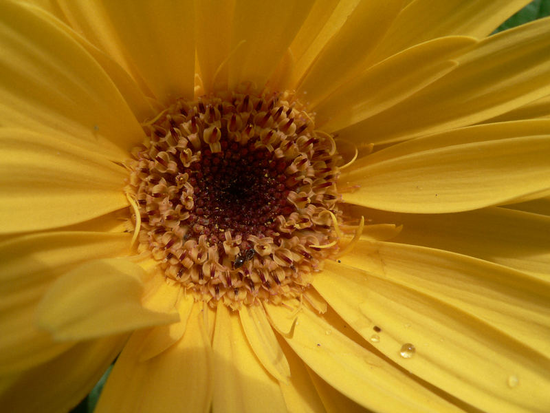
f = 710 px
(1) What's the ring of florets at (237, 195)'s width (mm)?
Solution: 26 millimetres.
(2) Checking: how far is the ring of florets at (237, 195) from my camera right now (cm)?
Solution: 8.5 centimetres.
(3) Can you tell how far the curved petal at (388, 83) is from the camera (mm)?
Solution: 73 millimetres.
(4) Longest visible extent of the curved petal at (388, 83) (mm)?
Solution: 18 millimetres.
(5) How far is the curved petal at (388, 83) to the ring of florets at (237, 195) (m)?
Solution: 0.023 metres.
